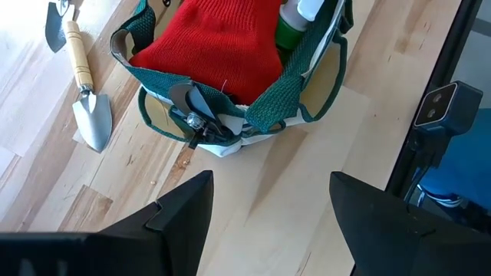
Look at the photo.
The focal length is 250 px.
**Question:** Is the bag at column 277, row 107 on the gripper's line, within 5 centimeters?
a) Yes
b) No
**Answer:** a

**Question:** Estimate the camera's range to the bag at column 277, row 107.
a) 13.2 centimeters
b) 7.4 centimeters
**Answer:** a

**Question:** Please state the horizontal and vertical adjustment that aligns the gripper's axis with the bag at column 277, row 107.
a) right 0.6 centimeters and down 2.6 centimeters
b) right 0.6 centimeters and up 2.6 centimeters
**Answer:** b

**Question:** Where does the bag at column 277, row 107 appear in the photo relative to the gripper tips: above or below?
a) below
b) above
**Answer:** b

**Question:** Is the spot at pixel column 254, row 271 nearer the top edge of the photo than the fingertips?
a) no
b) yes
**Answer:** a

